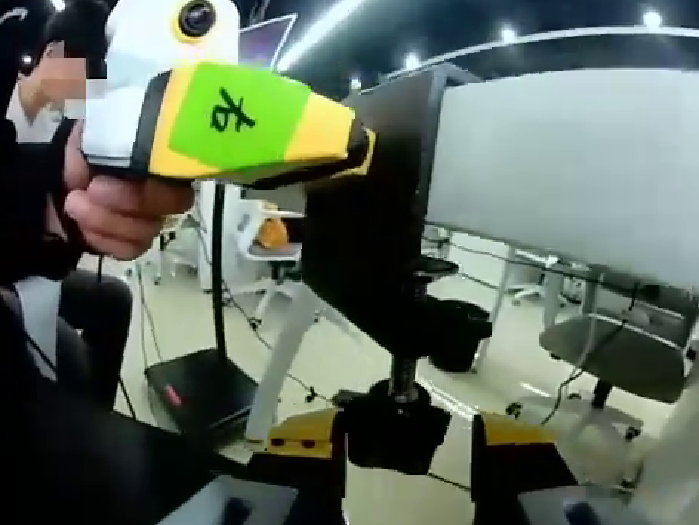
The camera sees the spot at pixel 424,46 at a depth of 3.287 metres.
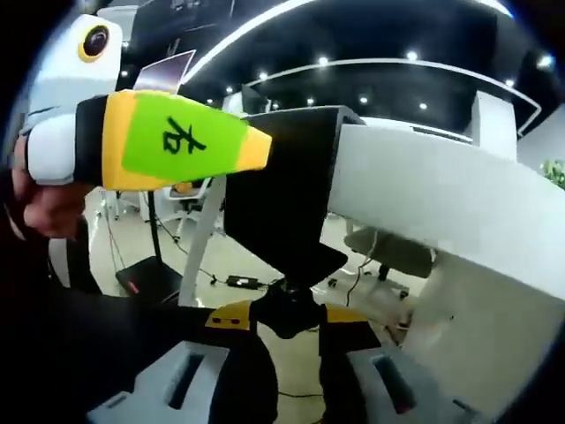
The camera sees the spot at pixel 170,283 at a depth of 0.770 metres.
